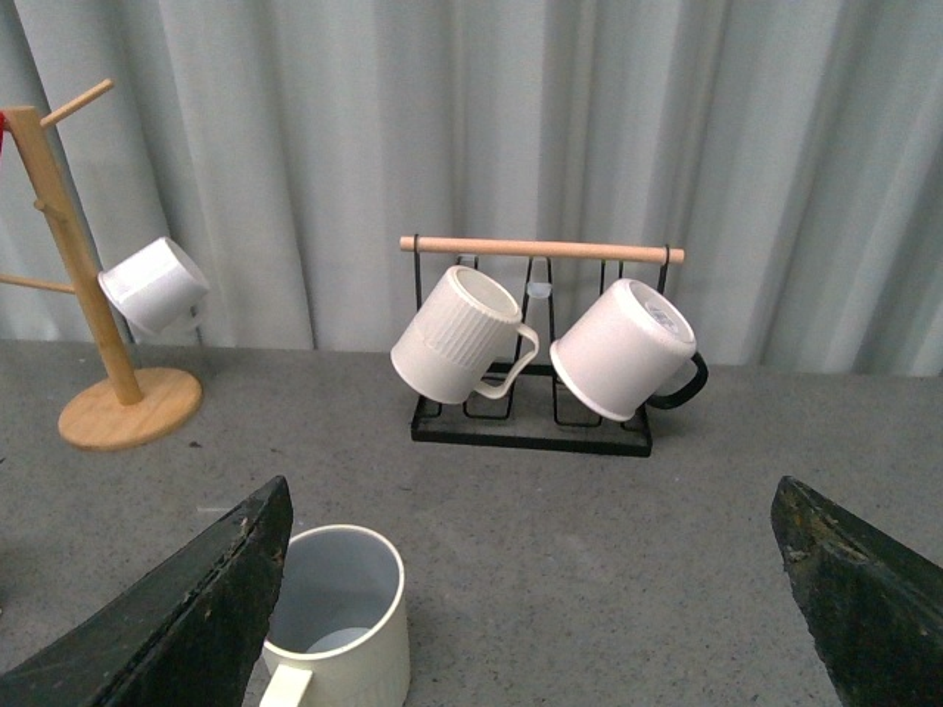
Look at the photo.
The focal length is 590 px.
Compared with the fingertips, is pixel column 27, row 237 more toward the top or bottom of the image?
top
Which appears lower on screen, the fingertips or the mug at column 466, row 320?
the fingertips
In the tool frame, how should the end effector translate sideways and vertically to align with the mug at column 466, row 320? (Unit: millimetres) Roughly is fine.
14 millimetres to the left; 140 millimetres down
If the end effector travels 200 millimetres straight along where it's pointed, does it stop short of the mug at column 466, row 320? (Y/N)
Y
